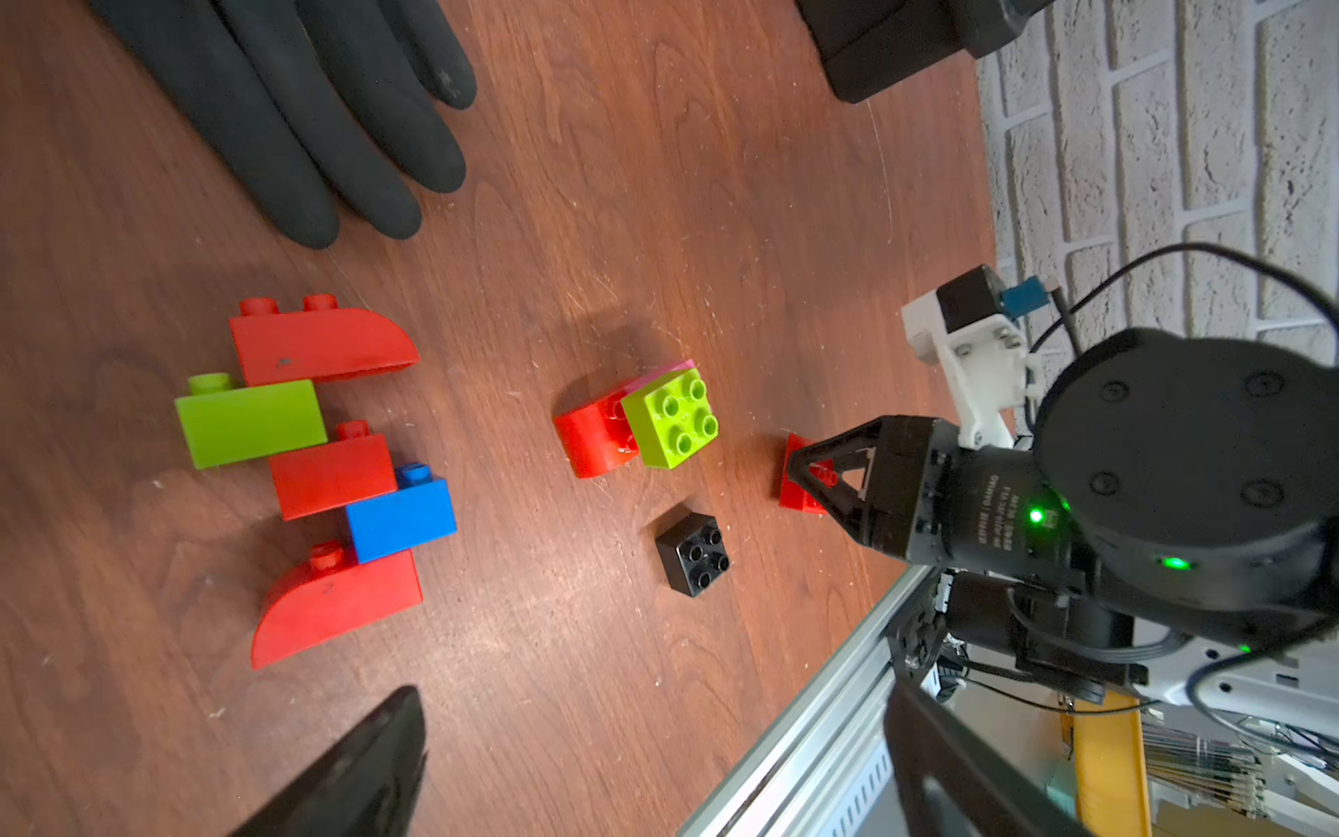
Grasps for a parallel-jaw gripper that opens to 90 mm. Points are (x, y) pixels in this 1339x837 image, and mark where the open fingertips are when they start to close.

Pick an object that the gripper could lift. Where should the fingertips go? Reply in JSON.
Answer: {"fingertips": [[669, 493], [706, 608]]}

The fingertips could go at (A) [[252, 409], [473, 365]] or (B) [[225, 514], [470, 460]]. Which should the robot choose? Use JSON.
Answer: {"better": "B", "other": "finger_hits_object"}

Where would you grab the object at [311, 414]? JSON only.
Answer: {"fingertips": [[170, 499], [442, 436]]}

